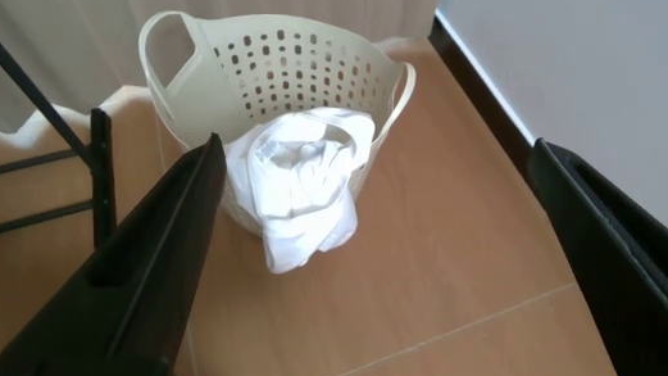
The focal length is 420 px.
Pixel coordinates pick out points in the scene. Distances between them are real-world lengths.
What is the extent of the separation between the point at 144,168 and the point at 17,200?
288 millimetres

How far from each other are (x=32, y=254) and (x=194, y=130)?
46.3 centimetres

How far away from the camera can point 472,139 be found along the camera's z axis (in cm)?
107.7

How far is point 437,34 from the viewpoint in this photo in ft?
3.98

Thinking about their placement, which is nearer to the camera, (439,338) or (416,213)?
(439,338)

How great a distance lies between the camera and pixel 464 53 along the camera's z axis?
1.12m

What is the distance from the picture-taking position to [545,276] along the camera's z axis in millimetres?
888

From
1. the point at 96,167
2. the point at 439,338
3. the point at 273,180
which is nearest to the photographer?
the point at 273,180

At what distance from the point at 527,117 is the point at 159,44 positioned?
0.90m

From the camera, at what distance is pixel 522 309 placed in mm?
849

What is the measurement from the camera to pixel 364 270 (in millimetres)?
894

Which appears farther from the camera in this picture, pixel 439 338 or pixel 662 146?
pixel 439 338

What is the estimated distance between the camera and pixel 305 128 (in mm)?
631

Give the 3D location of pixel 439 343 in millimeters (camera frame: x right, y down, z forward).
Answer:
(208, 305, 816)

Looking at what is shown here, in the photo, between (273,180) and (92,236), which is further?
(92,236)

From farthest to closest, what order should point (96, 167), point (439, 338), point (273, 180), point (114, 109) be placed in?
point (114, 109) → point (96, 167) → point (439, 338) → point (273, 180)

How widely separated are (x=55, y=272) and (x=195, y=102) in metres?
0.47

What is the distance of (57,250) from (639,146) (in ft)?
3.86

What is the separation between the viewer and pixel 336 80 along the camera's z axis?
914 mm

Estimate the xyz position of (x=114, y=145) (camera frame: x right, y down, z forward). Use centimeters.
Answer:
(-55.5, -10.8, 106.8)

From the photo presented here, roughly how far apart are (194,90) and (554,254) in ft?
2.77

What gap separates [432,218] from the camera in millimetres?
958

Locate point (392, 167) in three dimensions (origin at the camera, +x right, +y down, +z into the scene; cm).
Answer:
(15.0, -5.1, 102.9)
